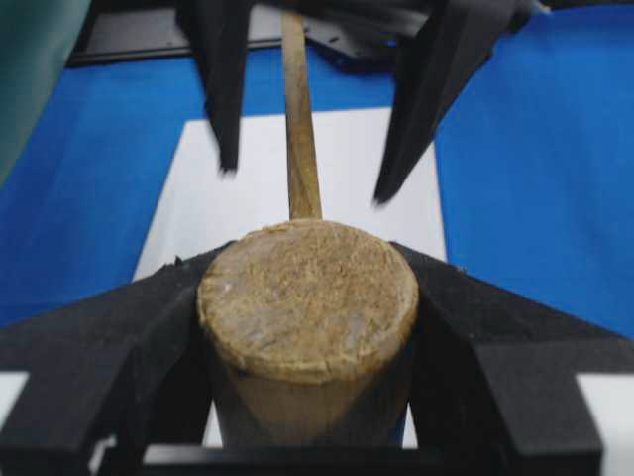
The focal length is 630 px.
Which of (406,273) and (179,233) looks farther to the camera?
(179,233)

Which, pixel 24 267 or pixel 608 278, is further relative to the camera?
pixel 24 267

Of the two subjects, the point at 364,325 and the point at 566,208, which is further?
the point at 566,208

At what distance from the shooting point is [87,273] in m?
0.46

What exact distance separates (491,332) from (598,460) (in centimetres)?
2.9

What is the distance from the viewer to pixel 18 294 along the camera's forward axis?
45.2 centimetres

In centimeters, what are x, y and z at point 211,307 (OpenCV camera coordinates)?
(-1.7, 1.3, 11.3)

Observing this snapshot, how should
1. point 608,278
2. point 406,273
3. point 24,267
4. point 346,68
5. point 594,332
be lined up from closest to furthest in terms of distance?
point 594,332, point 406,273, point 608,278, point 24,267, point 346,68

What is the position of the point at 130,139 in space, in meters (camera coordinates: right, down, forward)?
(-0.159, -0.086, 0.570)

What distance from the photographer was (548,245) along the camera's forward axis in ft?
1.37

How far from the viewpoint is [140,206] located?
0.50 metres

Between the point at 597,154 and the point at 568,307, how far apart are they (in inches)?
5.96

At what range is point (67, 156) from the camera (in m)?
0.56

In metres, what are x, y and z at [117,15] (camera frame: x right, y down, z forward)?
(-0.228, -0.264, 0.759)

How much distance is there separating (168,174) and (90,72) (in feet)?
0.71

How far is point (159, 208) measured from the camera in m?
0.49

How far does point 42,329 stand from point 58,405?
1.4 cm

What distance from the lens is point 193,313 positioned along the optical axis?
0.12 meters

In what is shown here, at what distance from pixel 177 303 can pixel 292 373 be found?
26mm

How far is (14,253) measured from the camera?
1.583 feet

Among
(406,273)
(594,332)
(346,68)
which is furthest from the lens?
(346,68)

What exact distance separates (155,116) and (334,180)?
0.20 m

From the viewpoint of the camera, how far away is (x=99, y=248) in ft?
1.55
